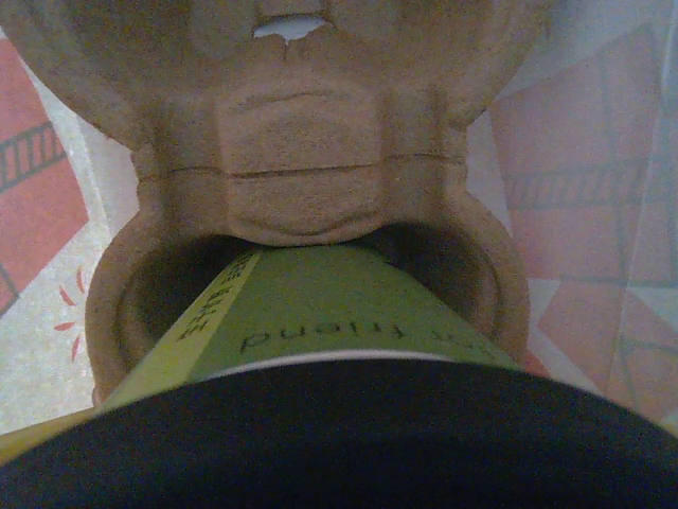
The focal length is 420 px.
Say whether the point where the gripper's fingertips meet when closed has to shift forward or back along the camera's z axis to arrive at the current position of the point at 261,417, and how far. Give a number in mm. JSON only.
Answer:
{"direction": "back", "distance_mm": 52}

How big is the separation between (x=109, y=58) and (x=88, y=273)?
0.066 meters

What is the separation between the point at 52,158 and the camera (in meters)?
0.112

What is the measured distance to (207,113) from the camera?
0.087 meters

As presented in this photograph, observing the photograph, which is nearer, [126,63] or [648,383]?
[126,63]

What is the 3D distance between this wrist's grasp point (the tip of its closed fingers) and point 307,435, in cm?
5.8

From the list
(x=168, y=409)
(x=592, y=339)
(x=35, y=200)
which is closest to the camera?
(x=168, y=409)

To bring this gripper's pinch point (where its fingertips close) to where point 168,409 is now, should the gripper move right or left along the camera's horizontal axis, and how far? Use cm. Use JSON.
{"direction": "left", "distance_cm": 1.8}

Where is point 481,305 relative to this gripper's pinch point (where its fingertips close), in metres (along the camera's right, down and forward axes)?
(0.033, -0.023, 0.005)

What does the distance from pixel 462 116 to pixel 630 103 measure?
0.255 ft

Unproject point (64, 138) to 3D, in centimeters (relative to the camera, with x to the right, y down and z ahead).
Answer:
(-7.3, -3.2, 11.1)

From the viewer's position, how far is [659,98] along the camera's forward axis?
0.407 ft

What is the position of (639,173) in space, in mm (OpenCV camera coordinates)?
(96, -26, 130)

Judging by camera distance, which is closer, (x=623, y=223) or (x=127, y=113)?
(x=127, y=113)

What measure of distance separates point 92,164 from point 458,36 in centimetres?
9.7

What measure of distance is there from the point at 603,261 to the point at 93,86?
0.152 meters

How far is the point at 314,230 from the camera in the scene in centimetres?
8.6

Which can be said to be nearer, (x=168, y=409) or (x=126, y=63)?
(x=168, y=409)

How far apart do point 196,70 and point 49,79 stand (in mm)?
29

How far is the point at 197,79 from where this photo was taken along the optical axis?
0.301 feet

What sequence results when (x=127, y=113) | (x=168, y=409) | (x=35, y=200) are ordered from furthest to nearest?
(x=35, y=200) → (x=127, y=113) → (x=168, y=409)

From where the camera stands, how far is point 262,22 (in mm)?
105

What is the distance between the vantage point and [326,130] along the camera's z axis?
0.276ft

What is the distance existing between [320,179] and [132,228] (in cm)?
4.0

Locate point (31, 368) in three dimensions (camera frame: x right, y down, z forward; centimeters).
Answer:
(-9.5, 3.5, 13.0)

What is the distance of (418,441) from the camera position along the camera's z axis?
4.1cm

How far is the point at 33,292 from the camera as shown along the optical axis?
123mm
